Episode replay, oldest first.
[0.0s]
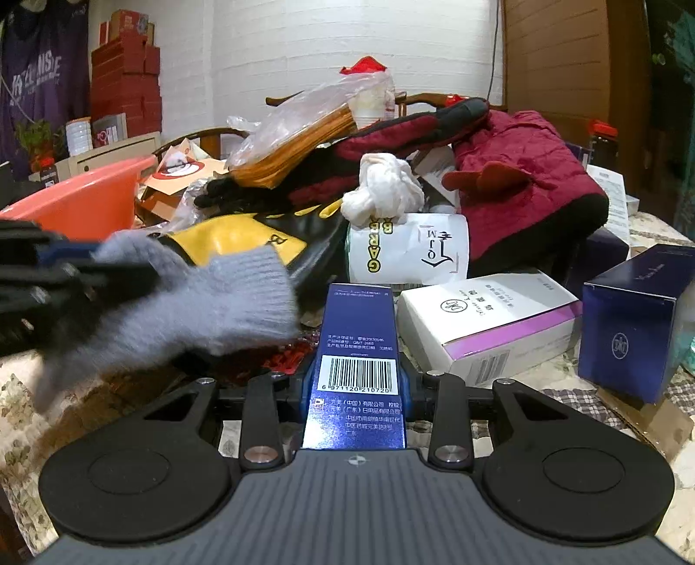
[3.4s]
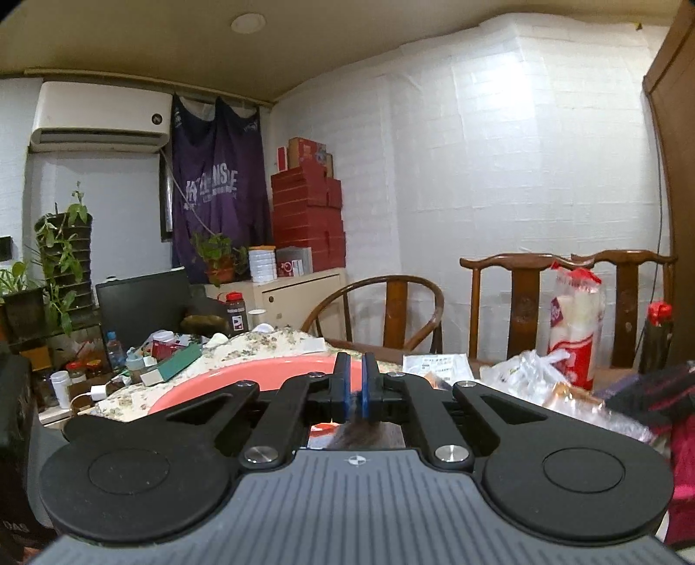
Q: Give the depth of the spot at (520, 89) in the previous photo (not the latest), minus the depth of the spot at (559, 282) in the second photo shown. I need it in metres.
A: 0.525 meters
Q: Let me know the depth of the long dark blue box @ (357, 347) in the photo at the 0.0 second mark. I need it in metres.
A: ~0.124 meters
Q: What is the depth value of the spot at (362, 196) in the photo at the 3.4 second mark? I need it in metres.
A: ~1.835 meters
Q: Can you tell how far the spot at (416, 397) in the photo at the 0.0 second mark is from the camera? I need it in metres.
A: ~0.099 meters
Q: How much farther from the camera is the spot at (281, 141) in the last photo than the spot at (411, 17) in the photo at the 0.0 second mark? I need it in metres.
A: 0.972 meters
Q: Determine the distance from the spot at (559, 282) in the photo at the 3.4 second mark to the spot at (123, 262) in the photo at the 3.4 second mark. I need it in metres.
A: ~1.961 meters
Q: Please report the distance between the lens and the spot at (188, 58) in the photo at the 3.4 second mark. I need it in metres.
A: ~1.290 meters
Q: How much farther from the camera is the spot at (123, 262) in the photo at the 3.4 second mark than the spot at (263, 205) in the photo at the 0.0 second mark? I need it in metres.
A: 1.198 meters
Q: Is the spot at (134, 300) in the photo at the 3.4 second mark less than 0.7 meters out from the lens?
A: nope
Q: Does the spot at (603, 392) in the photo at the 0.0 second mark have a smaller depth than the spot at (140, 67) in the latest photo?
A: yep
